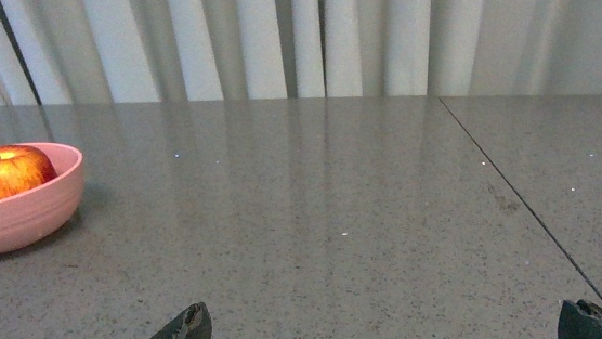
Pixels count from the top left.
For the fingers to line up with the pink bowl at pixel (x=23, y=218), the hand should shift 23.8 cm to the left.
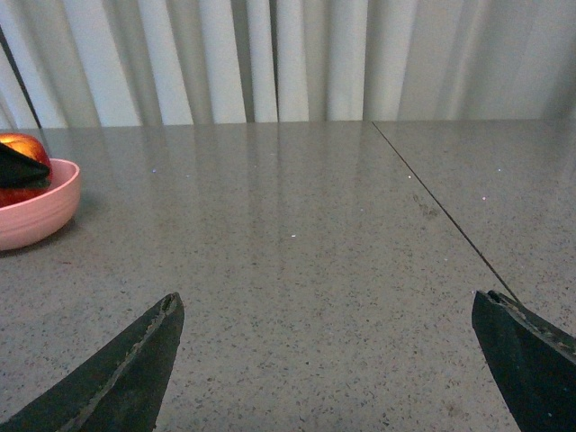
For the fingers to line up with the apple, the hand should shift 26.2 cm to the left.
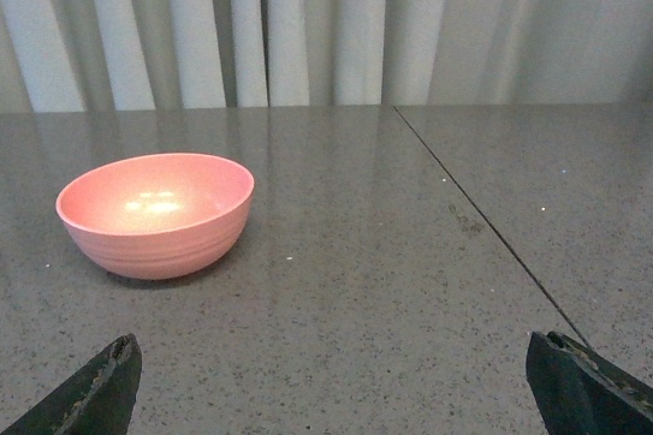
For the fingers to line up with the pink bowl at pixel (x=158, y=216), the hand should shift 11.0 cm to the left.
